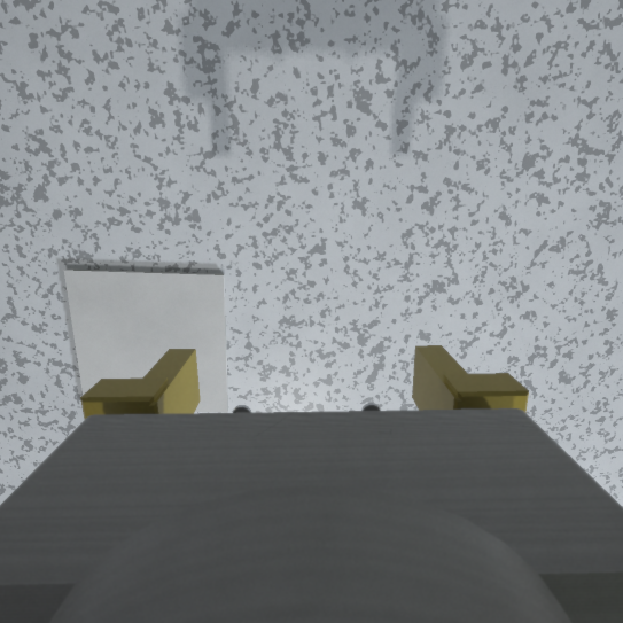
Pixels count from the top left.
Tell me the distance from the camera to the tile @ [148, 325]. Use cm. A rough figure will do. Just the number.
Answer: 26
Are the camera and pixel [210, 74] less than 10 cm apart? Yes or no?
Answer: no
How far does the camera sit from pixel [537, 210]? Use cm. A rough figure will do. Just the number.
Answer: 24
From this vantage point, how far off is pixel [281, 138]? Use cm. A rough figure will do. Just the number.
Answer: 23
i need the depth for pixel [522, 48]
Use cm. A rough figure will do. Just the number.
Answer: 22
